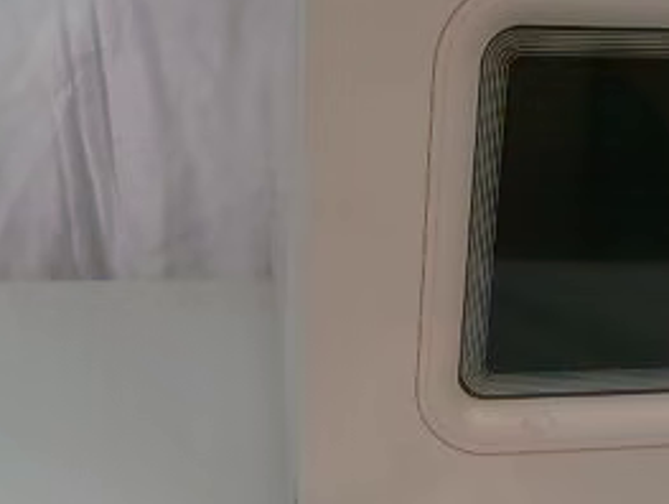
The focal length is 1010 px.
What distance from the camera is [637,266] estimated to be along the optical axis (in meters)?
0.333

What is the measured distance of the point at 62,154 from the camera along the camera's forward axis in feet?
2.207

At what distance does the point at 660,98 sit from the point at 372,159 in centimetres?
9.3

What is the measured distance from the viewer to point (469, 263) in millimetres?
322

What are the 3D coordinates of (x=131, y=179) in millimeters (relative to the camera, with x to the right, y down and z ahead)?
(-135, -48, 679)

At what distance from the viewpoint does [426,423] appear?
1.114 ft

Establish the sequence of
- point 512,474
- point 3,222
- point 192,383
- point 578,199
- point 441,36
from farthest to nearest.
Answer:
point 3,222
point 192,383
point 512,474
point 578,199
point 441,36

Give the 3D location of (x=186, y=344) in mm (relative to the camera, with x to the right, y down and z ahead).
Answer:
(-81, 52, 562)

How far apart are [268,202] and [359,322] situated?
37.5 centimetres

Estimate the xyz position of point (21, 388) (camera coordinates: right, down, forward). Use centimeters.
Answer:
(-15.7, 6.9, 51.4)

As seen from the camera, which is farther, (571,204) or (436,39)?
(571,204)

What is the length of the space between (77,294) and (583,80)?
0.407m

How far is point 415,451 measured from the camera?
1.127 feet

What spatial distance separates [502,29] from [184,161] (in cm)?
41.3

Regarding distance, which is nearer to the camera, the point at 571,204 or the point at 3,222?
the point at 571,204

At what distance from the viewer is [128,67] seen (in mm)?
656

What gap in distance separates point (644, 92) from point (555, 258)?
0.060m

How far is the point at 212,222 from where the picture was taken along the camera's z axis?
69.2 cm

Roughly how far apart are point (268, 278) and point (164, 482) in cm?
27.1

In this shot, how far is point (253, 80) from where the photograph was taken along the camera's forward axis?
662 mm

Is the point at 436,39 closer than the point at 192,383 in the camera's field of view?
Yes

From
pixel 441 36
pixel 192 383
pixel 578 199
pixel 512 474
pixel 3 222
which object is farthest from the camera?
pixel 3 222

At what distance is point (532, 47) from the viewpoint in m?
0.296
